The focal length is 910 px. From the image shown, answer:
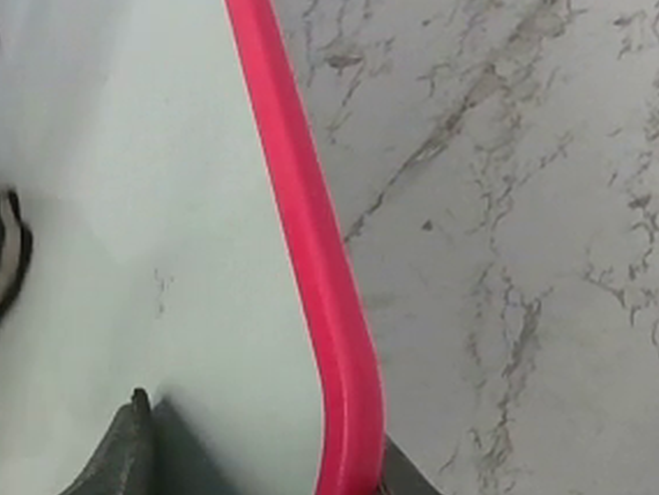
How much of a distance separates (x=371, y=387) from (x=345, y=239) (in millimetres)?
218

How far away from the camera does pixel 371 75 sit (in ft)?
1.20

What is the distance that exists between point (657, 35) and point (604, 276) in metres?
0.09

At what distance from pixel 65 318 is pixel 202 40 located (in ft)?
0.21

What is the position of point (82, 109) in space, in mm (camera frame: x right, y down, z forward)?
(-56, -31, 205)

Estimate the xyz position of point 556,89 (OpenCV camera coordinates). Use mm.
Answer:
(80, -56, 331)

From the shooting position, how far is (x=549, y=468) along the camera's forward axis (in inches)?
10.51

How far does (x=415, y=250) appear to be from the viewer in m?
0.32

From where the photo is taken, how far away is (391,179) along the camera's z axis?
337 mm

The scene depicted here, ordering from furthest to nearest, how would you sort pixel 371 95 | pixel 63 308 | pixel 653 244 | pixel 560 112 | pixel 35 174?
pixel 371 95 → pixel 560 112 → pixel 653 244 → pixel 35 174 → pixel 63 308

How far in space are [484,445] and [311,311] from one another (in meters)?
0.17

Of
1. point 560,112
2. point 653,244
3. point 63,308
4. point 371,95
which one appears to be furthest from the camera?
point 371,95

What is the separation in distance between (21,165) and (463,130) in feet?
0.55

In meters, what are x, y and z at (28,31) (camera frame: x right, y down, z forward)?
(-0.082, -0.059, 0.246)

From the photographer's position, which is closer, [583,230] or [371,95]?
[583,230]

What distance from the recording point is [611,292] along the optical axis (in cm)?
28.7

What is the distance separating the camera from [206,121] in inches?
6.27

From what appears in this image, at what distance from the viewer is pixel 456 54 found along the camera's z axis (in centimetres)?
35.5

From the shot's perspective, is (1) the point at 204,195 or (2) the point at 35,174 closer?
(1) the point at 204,195

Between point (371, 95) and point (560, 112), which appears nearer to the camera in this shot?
point (560, 112)

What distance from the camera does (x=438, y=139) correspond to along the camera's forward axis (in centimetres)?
33.9

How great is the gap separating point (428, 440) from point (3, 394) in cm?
13.7

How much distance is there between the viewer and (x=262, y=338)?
0.426ft
